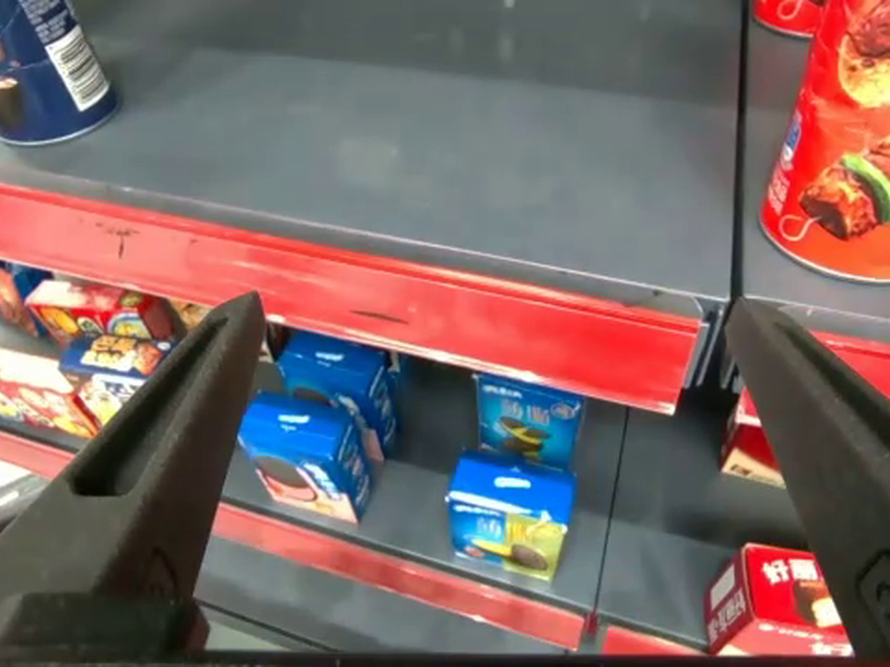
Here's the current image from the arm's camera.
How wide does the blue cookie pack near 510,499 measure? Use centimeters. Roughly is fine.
Roughly 10 cm.
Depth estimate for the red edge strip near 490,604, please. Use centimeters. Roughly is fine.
I'd estimate 60 cm.
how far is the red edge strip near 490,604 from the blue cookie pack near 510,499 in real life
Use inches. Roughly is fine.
I'd say 7 in.
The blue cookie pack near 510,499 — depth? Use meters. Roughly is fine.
0.50 m or so.
